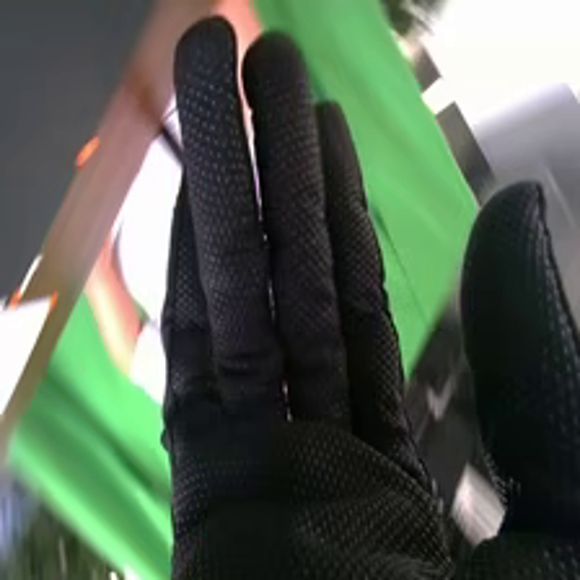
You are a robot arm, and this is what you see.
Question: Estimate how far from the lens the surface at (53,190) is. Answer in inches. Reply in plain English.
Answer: The surface at (53,190) has a depth from the camera of 11.2 inches.

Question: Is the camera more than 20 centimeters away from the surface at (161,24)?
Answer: Yes.

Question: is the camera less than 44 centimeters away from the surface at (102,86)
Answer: Yes.

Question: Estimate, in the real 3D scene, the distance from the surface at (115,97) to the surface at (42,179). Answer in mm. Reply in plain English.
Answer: The surface at (115,97) and the surface at (42,179) sit about 81 millimeters from each other.

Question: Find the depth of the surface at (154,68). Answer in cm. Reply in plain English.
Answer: The distance between the lens and the surface at (154,68) is 34.3 centimeters.

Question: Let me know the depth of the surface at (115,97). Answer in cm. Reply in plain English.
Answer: The camera sees the surface at (115,97) at a depth of 30.3 centimeters.

